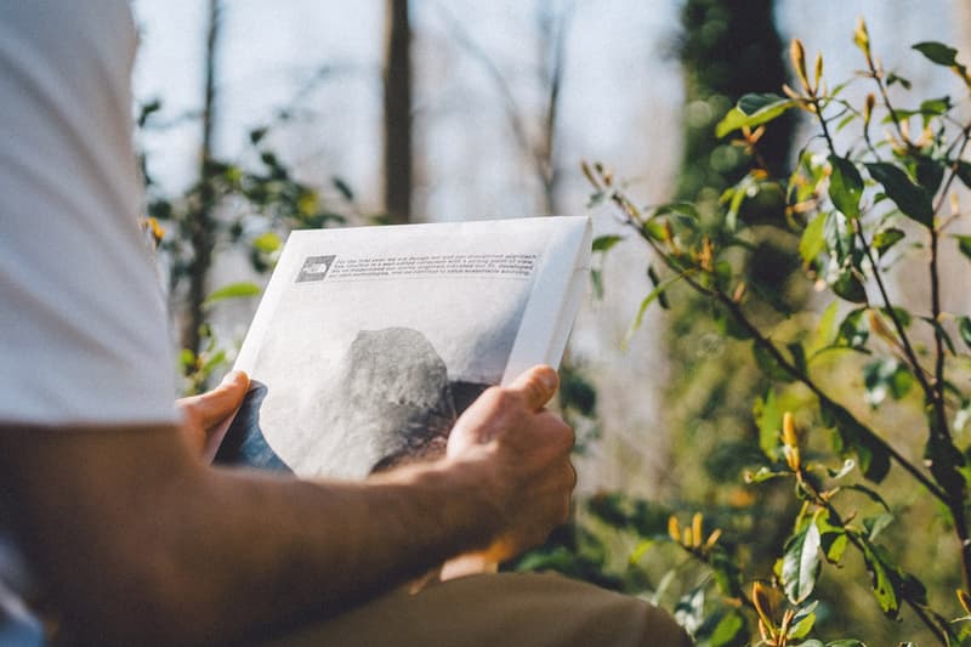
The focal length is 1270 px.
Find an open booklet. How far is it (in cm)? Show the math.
Pixel: (398, 338)
Edges: (216, 458), (588, 236)
Size in pixels = sqrt((588 - 216)^2 + (458 - 236)^2) = 433 px
Real size: about 27.7 cm
Distance from the camera = focal length * real size / size in pixels = 1270 * 27.7 / 433 = 81.2 cm
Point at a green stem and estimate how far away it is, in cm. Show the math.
Pixel: (776, 351)
Edges: (613, 200), (948, 501)
Size in pixels = sqrt((948 - 613)^2 + (501 - 200)^2) = 450 px
Real size: about 36.3 cm
Distance from the camera = focal length * real size / size in pixels = 1270 * 36.3 / 450 = 102.4 cm
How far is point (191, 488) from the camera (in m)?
0.611
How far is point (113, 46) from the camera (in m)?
0.618
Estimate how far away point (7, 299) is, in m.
0.588
